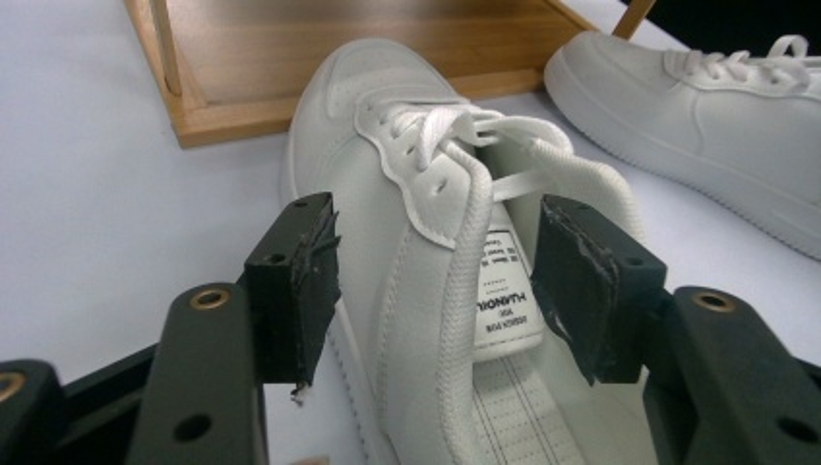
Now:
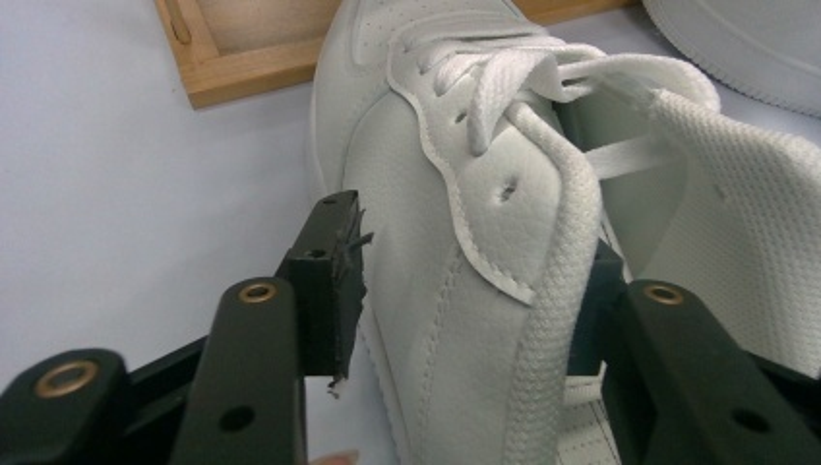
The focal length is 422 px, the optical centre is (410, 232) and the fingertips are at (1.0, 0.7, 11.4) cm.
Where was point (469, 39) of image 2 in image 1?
[415, 103]
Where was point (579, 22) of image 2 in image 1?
[501, 100]
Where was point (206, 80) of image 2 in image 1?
[194, 125]
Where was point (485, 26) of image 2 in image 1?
[426, 95]
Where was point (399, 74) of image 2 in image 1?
[364, 124]
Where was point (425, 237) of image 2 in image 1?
[387, 232]
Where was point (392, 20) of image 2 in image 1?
[356, 87]
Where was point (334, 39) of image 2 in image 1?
[310, 99]
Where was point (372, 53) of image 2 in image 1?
[342, 109]
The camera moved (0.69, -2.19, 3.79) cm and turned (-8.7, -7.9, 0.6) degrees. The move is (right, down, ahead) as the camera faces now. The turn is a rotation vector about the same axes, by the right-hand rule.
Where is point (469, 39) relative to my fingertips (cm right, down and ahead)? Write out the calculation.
In image 1: (415, 103)
Lens distortion: small
With the camera's turn undone = (415, 103) rotated by (8.7, 7.9, -0.6) degrees = (474, 26)
Disparity in y = 26 - 39 = -13 px
Pixels from centre = 26 - 232 = -206 px
Depth = (focal length · move down - pixels from centre · move ahead) / disparity = (422 · (-2.19) - (-206) · 3.79) / (-13) = (-924.18 - (-780.74)) / (-13) = -143.44 / (-13) = 11.0 cm
Right of the camera = (x - centre x) · depth / focal length = (469 - 410) · 11.0 / 422 = 1.5 cm
Down from the camera = (y - centre y) · depth / focal length = (39 - 232) · 11.0 / 422 = -5.0 cm
From the fingertips = (right, down, depth) - fingertips = (1.5, -5.0, 11.0) - (1.0, 0.7, 11.4) = (0.5, -5.7, -0.4) cm
Between the fingers? no
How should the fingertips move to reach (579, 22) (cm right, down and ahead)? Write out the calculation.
In image 1: (501, 100)
Lens distortion: small, but the parallax is too slight for a reliable depth
Depth by eye ≈ 27.2 cm
Right of the camera ≈ 11.0 cm
Down from the camera ≈ -13.7 cm
From the fingertips = (right, down, depth) - fingertips = (11.0, -13.7, 27.2) - (1.0, 0.7, 11.4) = (10.0, -14.4, 15.8) cm
Between the fingers? no
